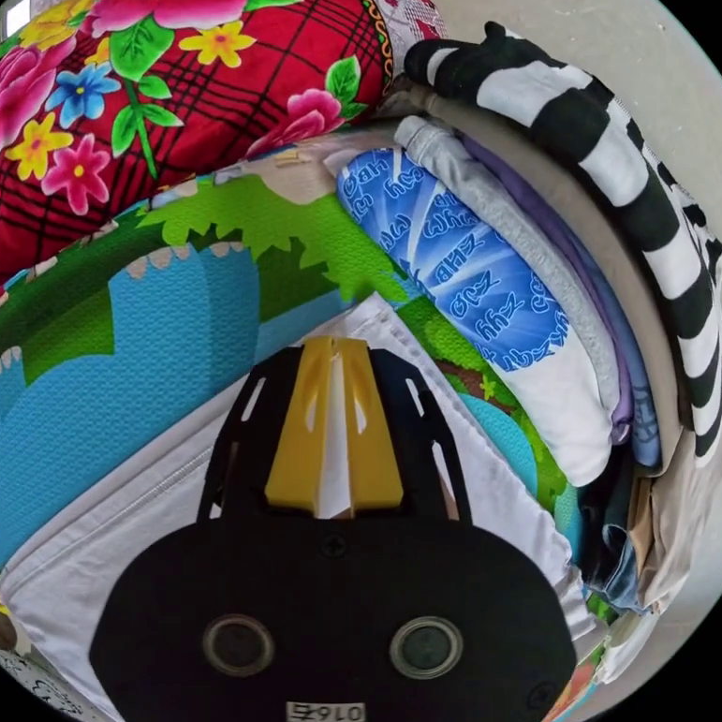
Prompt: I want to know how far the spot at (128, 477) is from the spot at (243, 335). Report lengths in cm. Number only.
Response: 18

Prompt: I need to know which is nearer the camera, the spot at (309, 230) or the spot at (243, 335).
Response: spot at (243, 335)

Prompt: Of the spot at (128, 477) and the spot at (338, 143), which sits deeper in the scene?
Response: spot at (338, 143)

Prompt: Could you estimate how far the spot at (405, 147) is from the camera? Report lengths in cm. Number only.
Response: 22

